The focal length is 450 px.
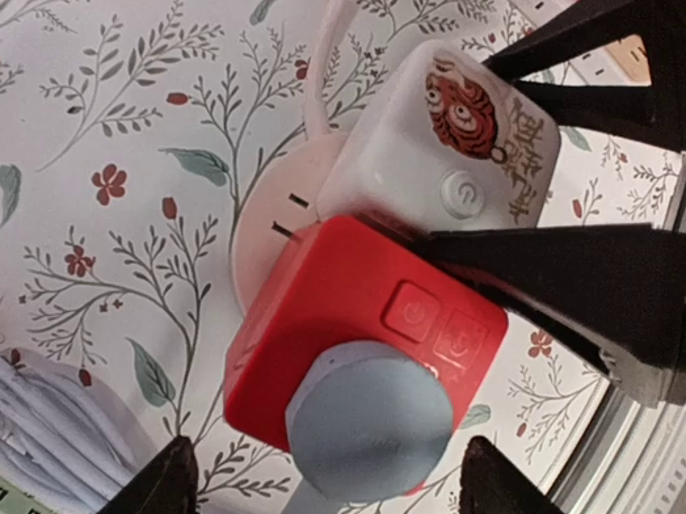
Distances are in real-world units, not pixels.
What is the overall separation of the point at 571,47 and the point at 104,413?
0.702ft

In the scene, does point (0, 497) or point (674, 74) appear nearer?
point (674, 74)

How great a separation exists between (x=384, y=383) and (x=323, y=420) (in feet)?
0.048

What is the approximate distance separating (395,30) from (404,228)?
14.3 cm

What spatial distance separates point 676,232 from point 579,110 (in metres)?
0.084

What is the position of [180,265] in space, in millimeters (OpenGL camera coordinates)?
(-68, -4, -179)

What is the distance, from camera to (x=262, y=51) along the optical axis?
0.624 ft

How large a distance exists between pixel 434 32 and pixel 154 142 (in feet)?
0.503

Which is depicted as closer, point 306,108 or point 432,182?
point 432,182

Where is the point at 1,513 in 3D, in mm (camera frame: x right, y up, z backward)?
(-143, -112, -130)

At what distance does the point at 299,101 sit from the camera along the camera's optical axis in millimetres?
194

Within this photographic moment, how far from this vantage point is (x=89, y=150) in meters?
0.169

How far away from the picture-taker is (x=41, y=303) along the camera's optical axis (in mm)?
162

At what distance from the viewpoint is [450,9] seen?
0.714ft

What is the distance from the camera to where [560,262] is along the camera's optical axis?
7.4 cm

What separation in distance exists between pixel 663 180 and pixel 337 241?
28.2cm

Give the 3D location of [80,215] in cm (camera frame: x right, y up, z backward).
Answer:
(-11.2, 1.7, -16.8)

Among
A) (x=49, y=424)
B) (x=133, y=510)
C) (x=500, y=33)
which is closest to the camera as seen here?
(x=133, y=510)

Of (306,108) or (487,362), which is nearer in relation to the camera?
(487,362)

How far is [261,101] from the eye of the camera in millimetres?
190

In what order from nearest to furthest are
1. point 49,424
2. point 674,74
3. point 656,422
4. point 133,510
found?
point 133,510
point 674,74
point 49,424
point 656,422

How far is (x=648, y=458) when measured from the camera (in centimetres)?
25.0

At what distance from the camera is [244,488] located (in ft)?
0.597
